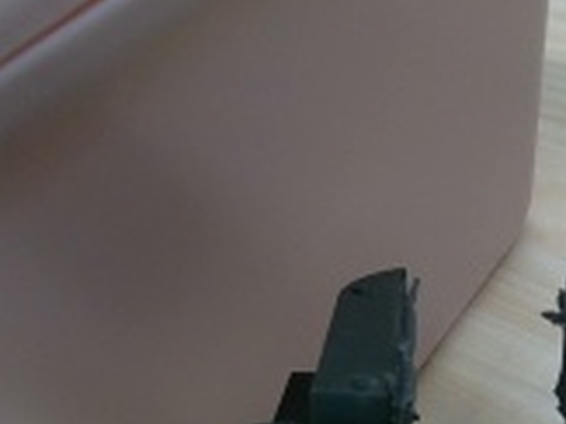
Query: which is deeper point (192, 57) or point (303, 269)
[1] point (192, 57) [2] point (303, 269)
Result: [2]
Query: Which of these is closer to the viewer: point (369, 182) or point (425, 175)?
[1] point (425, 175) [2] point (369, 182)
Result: [2]
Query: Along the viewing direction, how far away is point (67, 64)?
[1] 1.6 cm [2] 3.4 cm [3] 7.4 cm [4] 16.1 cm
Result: [3]
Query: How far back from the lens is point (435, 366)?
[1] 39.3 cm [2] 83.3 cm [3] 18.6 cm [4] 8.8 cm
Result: [3]
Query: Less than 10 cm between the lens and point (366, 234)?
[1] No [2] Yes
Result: [1]
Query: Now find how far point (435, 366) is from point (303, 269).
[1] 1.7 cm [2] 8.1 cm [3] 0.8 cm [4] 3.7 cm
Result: [2]
